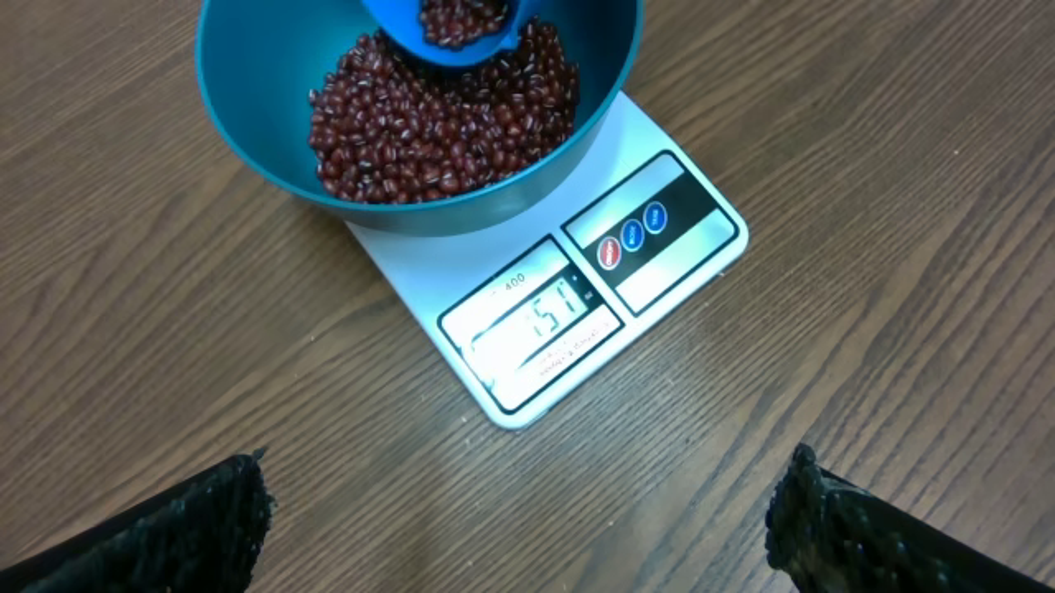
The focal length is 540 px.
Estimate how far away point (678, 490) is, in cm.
23.5
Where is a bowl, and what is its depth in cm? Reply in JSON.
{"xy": [272, 43], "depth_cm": 23.2}
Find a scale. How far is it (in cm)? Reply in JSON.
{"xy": [533, 294], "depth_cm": 24.8}
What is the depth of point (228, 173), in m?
0.299
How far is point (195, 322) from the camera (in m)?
0.272
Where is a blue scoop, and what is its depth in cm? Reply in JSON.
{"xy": [497, 42], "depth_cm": 23.6}
